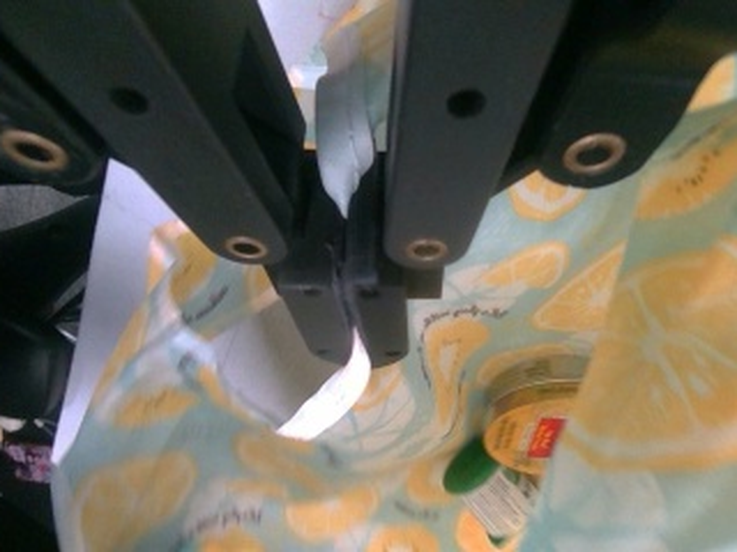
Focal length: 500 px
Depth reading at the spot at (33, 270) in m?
The spot at (33, 270) has a depth from the camera of 0.38 m.
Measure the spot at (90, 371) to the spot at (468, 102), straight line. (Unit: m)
A string stretched from the spot at (90, 371) to the spot at (468, 102) would measure 0.39 m.
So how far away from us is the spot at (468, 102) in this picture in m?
From the lens, the spot at (468, 102) is about 0.05 m away.
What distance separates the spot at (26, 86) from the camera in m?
Relative to the camera, the spot at (26, 86) sits at a depth of 0.05 m.
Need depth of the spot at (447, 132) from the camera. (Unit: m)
The distance between the lens and the spot at (447, 132) is 0.05 m.
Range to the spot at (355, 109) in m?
The z-distance from the camera to the spot at (355, 109) is 0.08 m.
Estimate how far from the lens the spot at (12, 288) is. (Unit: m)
In camera coordinates, the spot at (12, 288) has a depth of 0.36 m.
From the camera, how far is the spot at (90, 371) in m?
The depth of the spot at (90, 371) is 0.36 m.
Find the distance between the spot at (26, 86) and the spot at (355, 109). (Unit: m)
The direct distance between the spot at (26, 86) and the spot at (355, 109) works out to 0.05 m.
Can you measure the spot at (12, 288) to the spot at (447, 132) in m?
The spot at (12, 288) and the spot at (447, 132) sit about 0.40 m from each other.
